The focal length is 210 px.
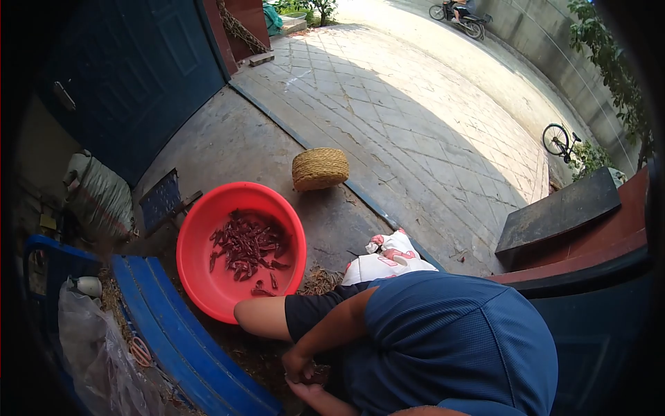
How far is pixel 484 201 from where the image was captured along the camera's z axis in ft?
4.202

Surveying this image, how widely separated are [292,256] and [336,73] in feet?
5.561

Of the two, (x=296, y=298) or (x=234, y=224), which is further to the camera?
(x=234, y=224)

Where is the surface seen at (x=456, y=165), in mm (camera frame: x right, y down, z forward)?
(897, -306, 1403)

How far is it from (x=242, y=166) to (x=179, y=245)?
2.139 ft

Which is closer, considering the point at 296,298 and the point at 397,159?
the point at 296,298

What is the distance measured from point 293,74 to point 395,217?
61.16 inches

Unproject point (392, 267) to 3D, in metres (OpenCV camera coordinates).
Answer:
(0.170, 0.191, 0.622)

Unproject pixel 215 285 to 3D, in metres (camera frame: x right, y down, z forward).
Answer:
(-0.628, 0.411, 0.908)

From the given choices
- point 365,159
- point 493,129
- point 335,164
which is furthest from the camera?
point 493,129

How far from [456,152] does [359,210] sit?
1.001 metres

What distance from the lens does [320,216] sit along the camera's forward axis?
1128mm

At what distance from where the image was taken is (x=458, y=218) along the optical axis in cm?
116.4

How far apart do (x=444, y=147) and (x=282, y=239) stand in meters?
1.327

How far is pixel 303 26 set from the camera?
260.4 cm

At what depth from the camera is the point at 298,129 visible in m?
1.315

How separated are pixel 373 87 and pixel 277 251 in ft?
5.302

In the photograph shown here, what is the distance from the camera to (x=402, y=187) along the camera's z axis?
1196 millimetres

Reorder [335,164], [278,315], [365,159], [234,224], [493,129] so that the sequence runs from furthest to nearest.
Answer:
[493,129]
[365,159]
[234,224]
[335,164]
[278,315]

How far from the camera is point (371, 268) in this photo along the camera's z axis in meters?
0.624

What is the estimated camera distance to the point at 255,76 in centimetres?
164.1

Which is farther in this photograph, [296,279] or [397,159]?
[397,159]

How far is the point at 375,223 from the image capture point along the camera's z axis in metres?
1.115
